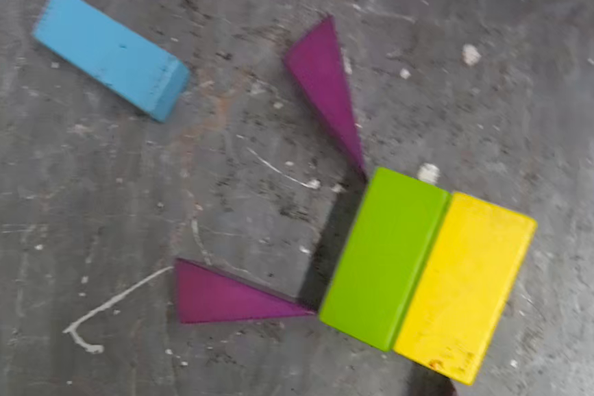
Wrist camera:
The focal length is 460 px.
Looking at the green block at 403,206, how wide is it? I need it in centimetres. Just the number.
2.8
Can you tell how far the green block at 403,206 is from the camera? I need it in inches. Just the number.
6.6
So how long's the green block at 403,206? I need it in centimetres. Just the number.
5.9
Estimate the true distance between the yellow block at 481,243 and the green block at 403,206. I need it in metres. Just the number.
0.029
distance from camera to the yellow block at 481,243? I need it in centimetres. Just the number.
16.0
